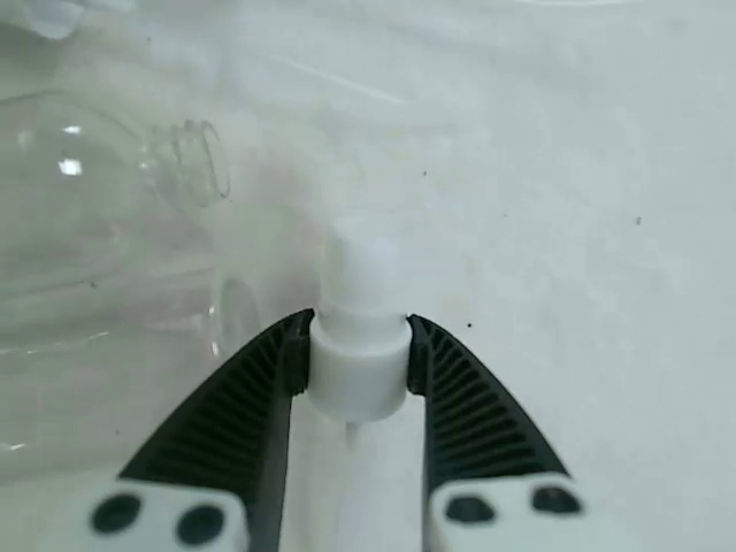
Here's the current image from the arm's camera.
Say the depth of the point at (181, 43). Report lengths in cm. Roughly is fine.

around 14 centimeters

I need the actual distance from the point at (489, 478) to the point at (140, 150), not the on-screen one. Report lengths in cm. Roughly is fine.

around 12 centimeters

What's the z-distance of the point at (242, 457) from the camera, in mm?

around 87 millimeters

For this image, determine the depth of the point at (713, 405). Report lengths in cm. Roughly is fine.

around 15 centimeters

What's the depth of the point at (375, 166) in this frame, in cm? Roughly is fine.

around 14 centimeters

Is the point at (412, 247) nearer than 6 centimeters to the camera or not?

no

